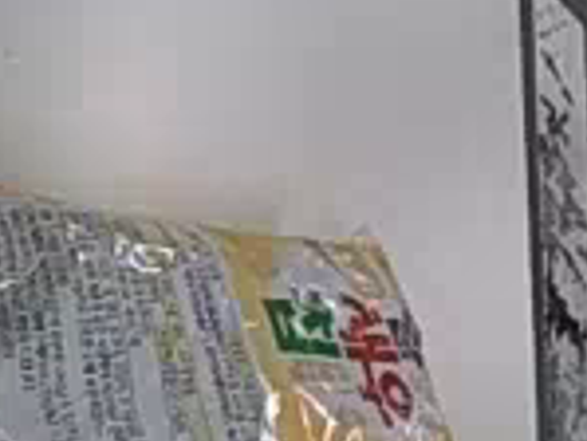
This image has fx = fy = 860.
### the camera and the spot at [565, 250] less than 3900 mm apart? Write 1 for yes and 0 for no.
1

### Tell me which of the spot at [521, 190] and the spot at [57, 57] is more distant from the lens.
spot at [521, 190]

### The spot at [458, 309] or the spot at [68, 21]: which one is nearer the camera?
spot at [68, 21]

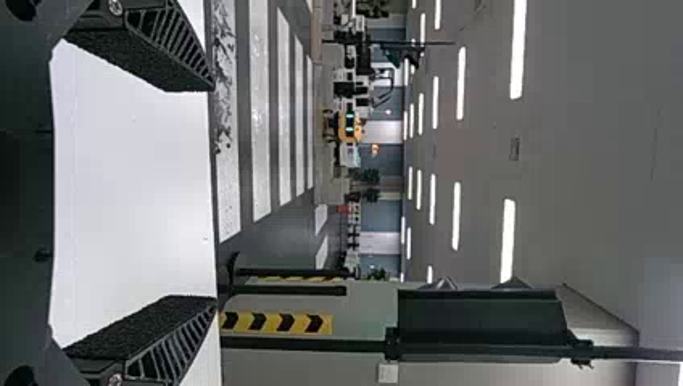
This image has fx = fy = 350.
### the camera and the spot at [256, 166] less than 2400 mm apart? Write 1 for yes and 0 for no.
0

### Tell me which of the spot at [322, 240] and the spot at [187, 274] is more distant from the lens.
spot at [322, 240]

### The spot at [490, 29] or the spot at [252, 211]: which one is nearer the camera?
spot at [252, 211]

